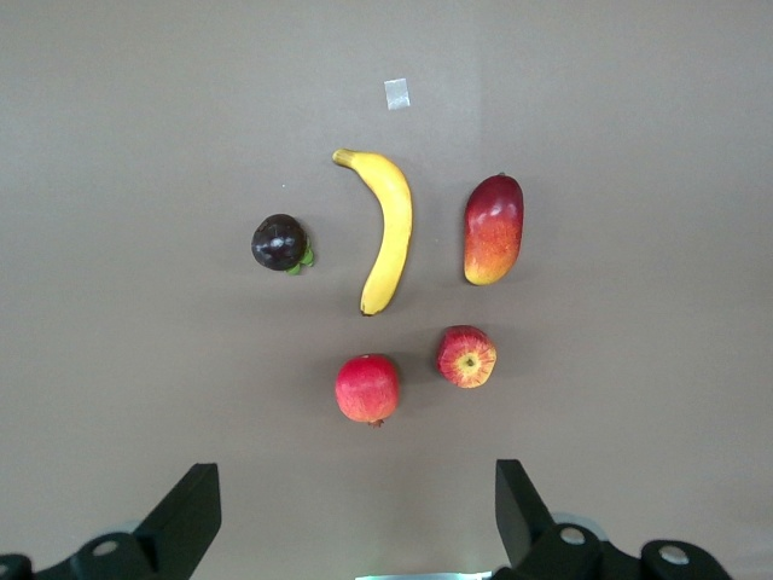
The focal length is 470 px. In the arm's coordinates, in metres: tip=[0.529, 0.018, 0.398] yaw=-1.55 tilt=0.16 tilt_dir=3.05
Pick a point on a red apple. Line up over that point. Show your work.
Red apple: pixel (465, 359)
Spot straight below the gripper: (386, 270)
Gap right in the image ≈ 0.085 m
Gap up in the image ≈ -0.092 m
Image right, in the arm's axes = (cos(yaw), sin(yaw)) = (cos(-1.55), sin(-1.55)) = (0.021, -1.000)
Image up, in the arm's axes = (-sin(yaw), cos(yaw)) = (1.000, 0.021)
Move = gap right × image right + gap up × image up = 0.085 × (0.021, -1.000) + (-0.092) × (1.000, 0.021) = (-0.090, -0.087) m
Goal = tip + move = (0.529, 0.018) + (-0.090, -0.087) = (0.439, -0.069) m
Distance to move = √((-0.090)² + (-0.087)²) = 0.125 m
Lined up to begin with (within 0.02 m)? 0.125 ≥ 0.02, so no
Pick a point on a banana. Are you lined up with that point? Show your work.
Banana: pixel (382, 175)
Spot straight below the gripper: (386, 270)
Gap right in the image ≈ -0.003 m
Gap up in the image ≈ 0.104 m
Image right, in the arm's axes = (cos(yaw), sin(yaw)) = (cos(-1.55), sin(-1.55)) = (0.021, -1.000)
Image up, in the arm's axes = (-sin(yaw), cos(yaw)) = (1.000, 0.021)
Move = gap right × image right + gap up × image up = -0.003 × (0.021, -1.000) + 0.104 × (1.000, 0.021) = (0.104, 0.005) m
Goal = tip + move = (0.529, 0.018) + (0.104, 0.005) = (0.633, 0.023) m
Distance to move = √(0.104² + 0.005²) = 0.104 m
Lined up (within 0.02 m)? 0.104 ≥ 0.02, so no
